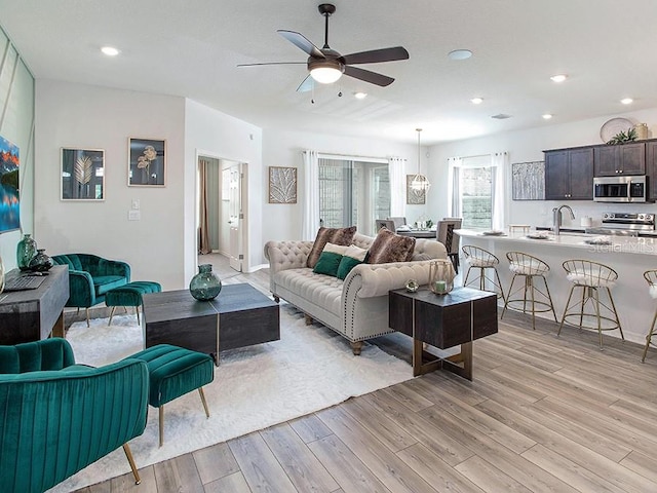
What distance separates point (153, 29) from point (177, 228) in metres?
2.67

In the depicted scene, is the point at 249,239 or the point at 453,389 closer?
the point at 453,389

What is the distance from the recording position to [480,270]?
5.06 m

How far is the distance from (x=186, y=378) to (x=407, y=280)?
1.88 m

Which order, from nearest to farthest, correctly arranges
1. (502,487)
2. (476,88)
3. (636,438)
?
(502,487) < (636,438) < (476,88)

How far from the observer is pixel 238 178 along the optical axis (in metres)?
7.64

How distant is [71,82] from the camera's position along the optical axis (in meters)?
4.65

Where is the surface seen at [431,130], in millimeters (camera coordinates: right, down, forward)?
(2079, -2327, 7809)

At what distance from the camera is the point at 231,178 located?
8.41 metres

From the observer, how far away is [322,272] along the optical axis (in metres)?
4.47

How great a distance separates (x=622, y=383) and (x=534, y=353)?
676 mm

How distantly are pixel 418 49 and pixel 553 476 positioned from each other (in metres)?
3.54

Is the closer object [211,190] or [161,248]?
[161,248]

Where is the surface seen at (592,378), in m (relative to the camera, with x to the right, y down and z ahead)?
(2.02, 1.01, 2.96)

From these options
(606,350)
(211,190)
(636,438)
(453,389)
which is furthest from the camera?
(211,190)

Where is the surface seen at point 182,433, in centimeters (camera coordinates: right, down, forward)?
(-85, 108, 224)

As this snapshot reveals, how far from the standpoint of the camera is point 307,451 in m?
2.12

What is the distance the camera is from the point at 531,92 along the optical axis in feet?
16.8

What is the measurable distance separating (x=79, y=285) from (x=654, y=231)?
760cm

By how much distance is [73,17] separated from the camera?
3107 millimetres

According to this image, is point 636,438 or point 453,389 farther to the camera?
point 453,389

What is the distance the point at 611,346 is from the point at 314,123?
5602 mm

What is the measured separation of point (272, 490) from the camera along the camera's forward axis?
5.99 ft
